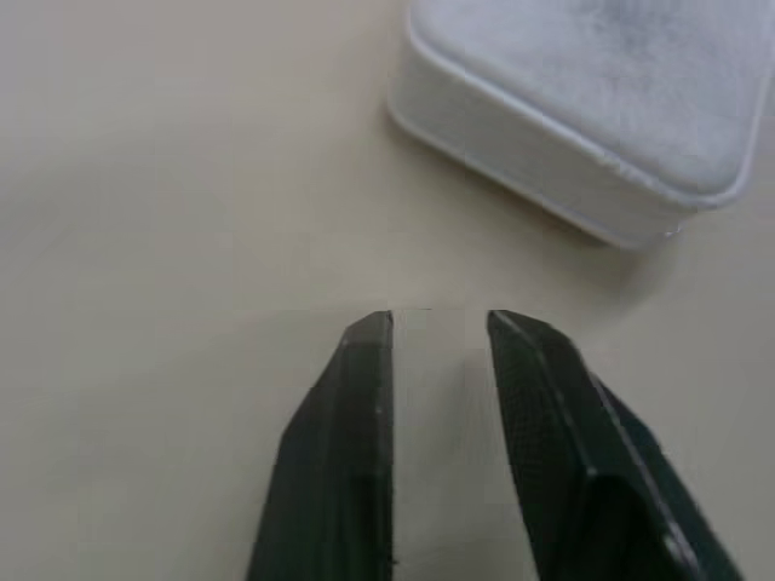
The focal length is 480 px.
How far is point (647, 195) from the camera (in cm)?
10.2
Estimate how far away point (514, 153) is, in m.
0.11
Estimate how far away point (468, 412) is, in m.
0.10
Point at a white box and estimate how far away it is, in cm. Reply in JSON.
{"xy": [614, 111], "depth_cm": 9.9}
